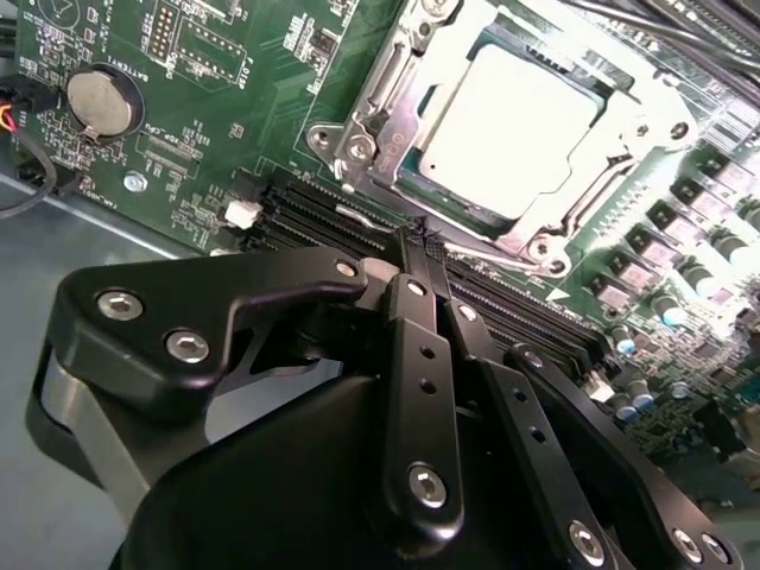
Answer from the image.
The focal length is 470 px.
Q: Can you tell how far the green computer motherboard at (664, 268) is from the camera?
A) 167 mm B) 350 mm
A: A
